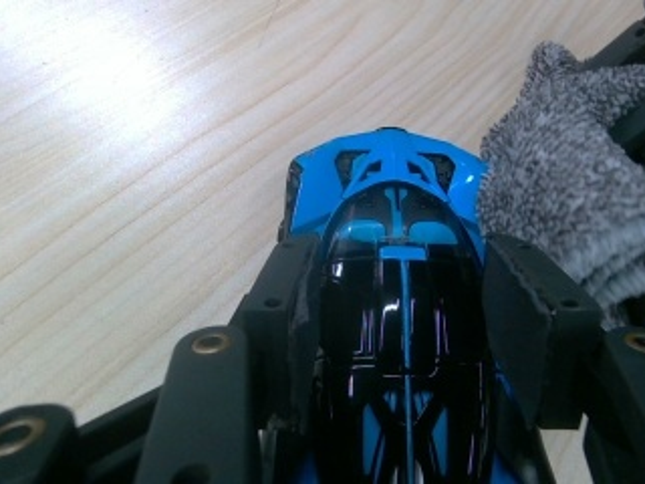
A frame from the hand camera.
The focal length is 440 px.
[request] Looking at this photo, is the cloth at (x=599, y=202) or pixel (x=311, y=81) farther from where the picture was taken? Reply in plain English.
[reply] Pixel (x=311, y=81) is deeper.
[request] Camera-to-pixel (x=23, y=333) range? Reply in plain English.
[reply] 13.5cm.
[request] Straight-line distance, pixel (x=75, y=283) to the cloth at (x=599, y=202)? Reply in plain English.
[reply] Around 14.9cm.
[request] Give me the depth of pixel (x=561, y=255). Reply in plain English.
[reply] Looks like 8.2cm.
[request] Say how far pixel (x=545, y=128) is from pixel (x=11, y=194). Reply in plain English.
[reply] That's roughly 17.4cm.
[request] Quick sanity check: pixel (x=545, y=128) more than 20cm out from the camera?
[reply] Nope.
